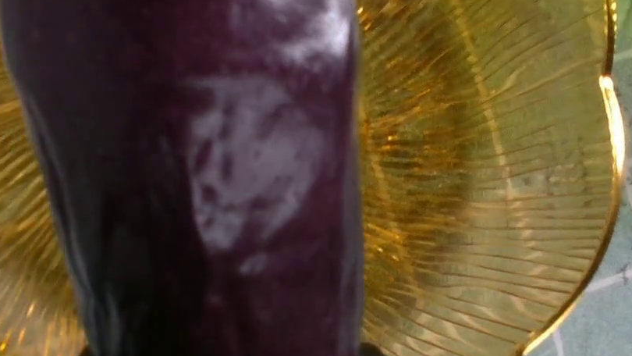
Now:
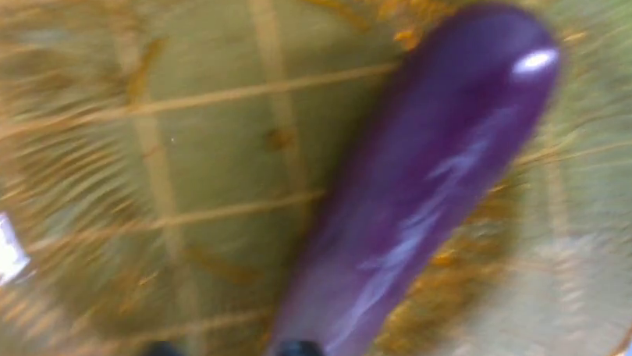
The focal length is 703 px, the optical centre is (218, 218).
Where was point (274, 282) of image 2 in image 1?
hidden
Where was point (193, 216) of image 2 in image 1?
hidden
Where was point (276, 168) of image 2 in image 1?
hidden
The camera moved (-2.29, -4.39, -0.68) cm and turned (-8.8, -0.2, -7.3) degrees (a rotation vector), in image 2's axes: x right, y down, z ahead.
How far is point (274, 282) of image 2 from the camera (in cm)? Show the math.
Same point in image 1: hidden, so can't triangulate
Estimated depth ≈ 25.1 cm
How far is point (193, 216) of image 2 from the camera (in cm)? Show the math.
Same point in image 1: hidden, so can't triangulate
Estimated depth ≈ 24.4 cm
